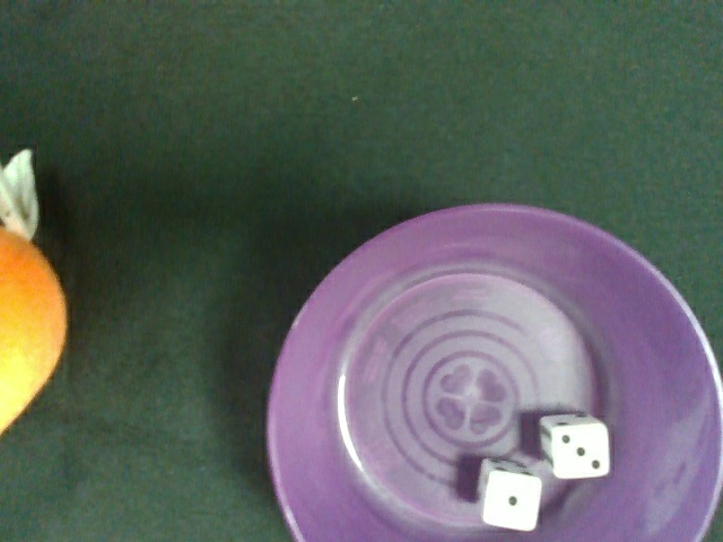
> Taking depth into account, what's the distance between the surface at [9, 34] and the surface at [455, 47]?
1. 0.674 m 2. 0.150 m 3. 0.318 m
2
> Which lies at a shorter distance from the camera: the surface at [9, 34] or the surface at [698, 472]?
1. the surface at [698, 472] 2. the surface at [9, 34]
1
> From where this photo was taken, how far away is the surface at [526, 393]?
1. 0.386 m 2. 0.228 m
2
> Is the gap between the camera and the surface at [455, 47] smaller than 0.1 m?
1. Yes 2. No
2
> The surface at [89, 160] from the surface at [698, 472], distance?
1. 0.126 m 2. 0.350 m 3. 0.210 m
3
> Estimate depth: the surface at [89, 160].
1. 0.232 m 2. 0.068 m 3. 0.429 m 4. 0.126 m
1
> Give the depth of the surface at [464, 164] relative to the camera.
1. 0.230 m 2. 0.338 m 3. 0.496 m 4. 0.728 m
1
